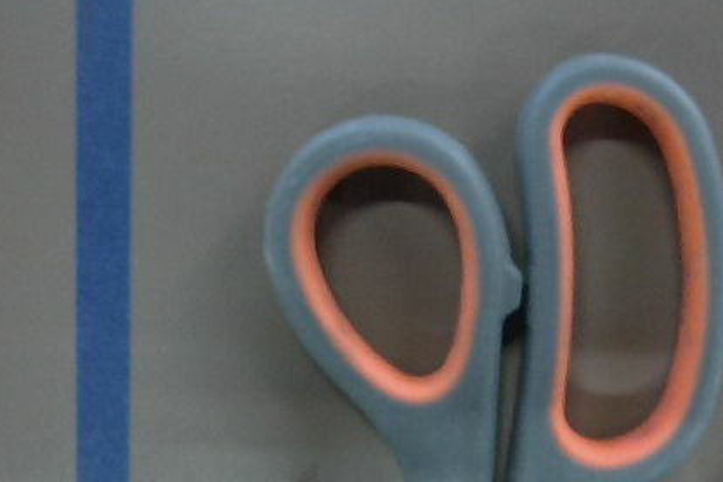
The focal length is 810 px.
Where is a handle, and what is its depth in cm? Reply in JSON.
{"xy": [567, 477], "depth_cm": 14.4}
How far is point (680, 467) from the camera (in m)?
0.149
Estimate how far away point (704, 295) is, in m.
0.143
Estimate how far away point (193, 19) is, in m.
0.142
